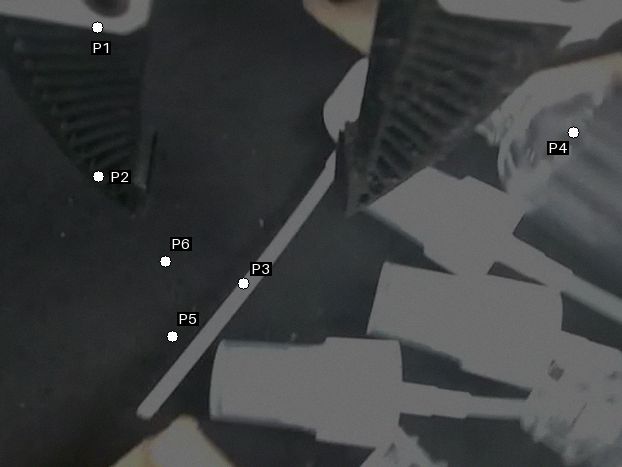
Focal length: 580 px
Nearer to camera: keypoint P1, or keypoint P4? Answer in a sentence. Of keypoint P1 and keypoint P4, nearest the camera position is keypoint P1.
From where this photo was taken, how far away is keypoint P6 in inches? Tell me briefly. Keypoint P6 appears at a camera distance of 6.2 inches.
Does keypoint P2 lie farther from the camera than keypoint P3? no
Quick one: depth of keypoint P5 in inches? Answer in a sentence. Relative to the camera, keypoint P5 sits at a depth of 5.9 inches.
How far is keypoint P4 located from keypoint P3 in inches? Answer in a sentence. Measured point to point, keypoint P4 and keypoint P3 are 4.3 inches apart.
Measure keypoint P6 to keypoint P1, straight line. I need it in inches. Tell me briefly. From keypoint P6 to keypoint P1 it is 3.4 inches.
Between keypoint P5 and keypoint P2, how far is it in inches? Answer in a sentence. In the real scene, keypoint P2 and keypoint P5 are separated by 2.1 inches, point to point.
